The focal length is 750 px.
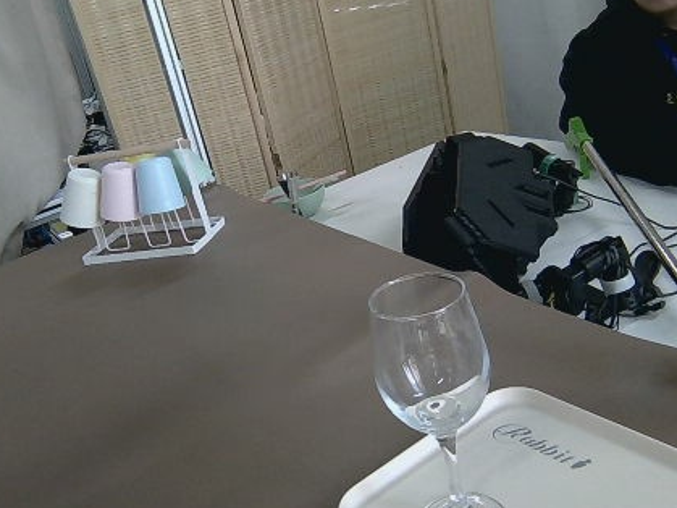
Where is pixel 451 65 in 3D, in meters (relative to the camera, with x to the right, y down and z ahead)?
(0.386, -0.643, 2.596)

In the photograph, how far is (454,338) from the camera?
0.461 meters

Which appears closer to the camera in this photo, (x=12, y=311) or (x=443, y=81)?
(x=12, y=311)

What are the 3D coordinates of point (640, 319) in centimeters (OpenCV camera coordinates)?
(37.6, 8.2, 93.8)

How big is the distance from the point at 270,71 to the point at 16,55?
2.173 feet

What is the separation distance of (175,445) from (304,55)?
1.695 metres

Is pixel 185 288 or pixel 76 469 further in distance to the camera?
pixel 185 288

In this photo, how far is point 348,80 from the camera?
7.826 ft

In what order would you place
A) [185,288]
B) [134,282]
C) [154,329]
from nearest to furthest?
[154,329]
[185,288]
[134,282]

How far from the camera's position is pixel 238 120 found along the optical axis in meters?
2.041

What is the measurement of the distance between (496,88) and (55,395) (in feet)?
7.425

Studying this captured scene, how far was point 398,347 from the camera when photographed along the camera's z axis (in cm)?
46.8

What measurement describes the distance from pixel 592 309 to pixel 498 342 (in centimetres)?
19.5

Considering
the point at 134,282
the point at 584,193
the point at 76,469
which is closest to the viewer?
the point at 76,469

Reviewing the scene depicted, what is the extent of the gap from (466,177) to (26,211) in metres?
1.344

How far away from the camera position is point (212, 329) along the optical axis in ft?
3.133

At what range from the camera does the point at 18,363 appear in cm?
99.0

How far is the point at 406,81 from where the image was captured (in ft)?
8.216

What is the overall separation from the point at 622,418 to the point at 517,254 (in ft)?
1.335

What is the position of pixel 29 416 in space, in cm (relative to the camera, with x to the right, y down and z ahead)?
(-35.7, 18.8, 84.9)

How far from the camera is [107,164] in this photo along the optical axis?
124.2 cm

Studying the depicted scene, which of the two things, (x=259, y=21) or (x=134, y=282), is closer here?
(x=134, y=282)

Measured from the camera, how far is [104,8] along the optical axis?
6.221ft
